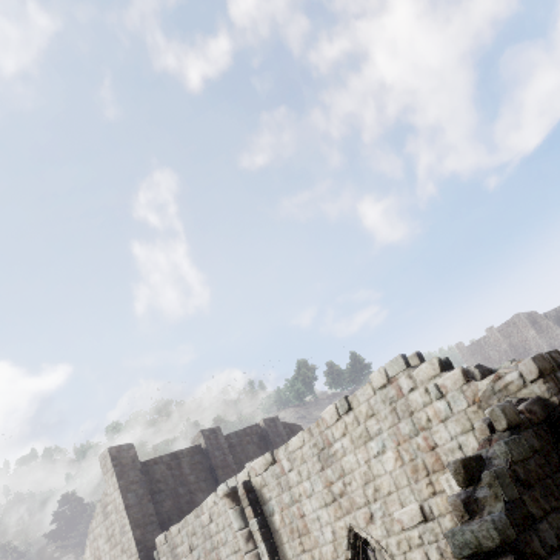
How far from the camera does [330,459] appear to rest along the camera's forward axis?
12255 mm

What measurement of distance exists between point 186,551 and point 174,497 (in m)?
6.69

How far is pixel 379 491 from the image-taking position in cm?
1098

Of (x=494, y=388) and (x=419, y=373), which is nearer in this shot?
(x=494, y=388)

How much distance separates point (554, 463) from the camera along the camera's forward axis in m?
7.24

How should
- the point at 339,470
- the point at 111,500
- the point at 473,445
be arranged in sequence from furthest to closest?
the point at 111,500
the point at 339,470
the point at 473,445

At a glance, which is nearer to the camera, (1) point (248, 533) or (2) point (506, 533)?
(2) point (506, 533)

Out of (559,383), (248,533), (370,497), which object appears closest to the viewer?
(559,383)

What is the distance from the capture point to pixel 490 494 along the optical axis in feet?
20.8

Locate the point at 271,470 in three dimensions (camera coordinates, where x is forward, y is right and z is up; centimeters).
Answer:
(1406, -21, -573)

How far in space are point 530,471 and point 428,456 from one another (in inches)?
135

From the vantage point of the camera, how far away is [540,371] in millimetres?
8115

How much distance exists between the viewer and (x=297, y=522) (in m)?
13.2

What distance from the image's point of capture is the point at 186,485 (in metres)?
24.6

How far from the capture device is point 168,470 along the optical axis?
80.9 feet

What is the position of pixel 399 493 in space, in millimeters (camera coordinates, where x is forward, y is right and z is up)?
(10549, 2711, -4917)

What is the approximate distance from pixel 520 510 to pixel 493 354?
226ft

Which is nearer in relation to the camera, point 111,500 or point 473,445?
point 473,445

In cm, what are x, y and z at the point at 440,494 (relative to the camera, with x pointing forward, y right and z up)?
(975, 340, -461)

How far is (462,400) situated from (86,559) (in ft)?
82.1

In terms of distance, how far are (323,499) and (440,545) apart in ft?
11.6

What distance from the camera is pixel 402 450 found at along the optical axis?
1055cm

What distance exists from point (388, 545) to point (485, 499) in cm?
533
